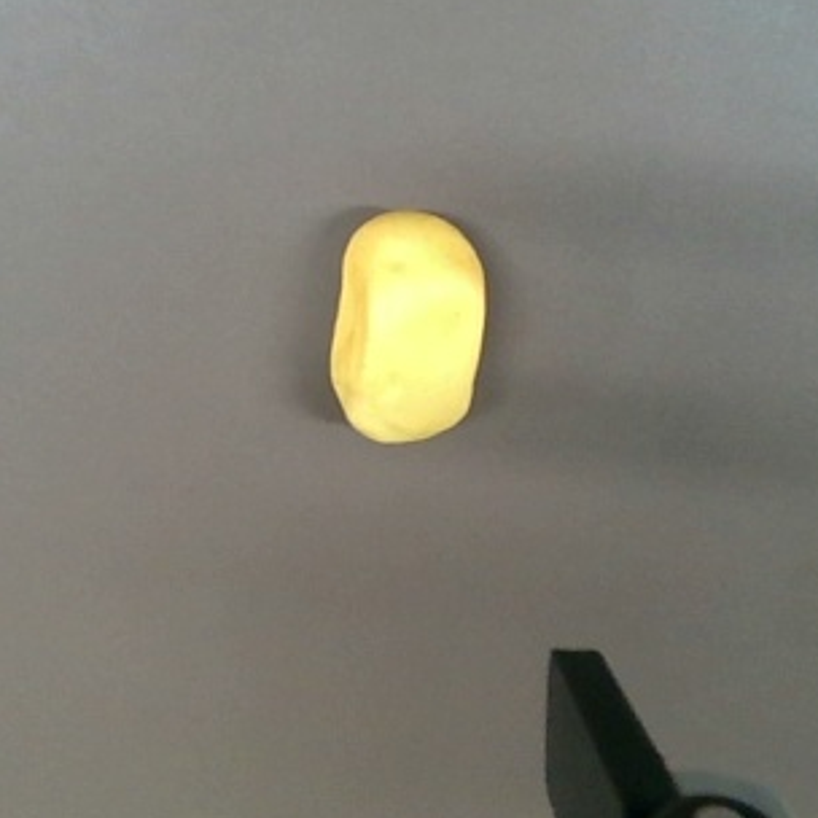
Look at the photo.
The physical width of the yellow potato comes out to 5.7 cm.
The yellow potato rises 4.7 cm from the table.
